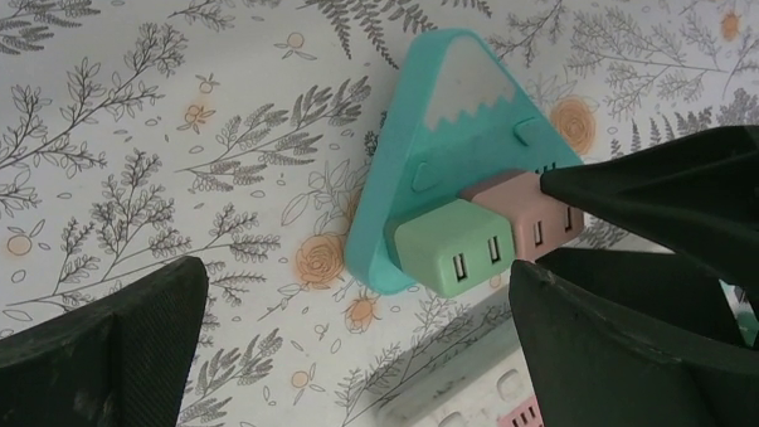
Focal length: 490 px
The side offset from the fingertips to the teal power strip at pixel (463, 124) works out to fifty-three millimetres right.
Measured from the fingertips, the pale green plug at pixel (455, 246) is sixty-six millimetres away.
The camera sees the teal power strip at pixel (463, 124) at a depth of two hundred forty-three millimetres.
